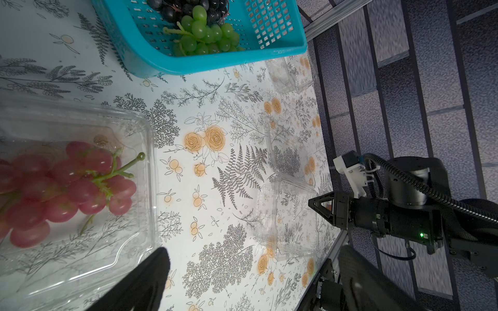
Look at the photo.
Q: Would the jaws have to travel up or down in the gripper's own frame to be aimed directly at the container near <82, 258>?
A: Down
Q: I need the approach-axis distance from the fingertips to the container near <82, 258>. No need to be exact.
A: 42 millimeters
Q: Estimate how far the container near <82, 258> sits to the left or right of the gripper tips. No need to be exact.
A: Left 158 millimeters
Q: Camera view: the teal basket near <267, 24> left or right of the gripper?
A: Right
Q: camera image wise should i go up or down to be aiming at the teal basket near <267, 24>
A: Up
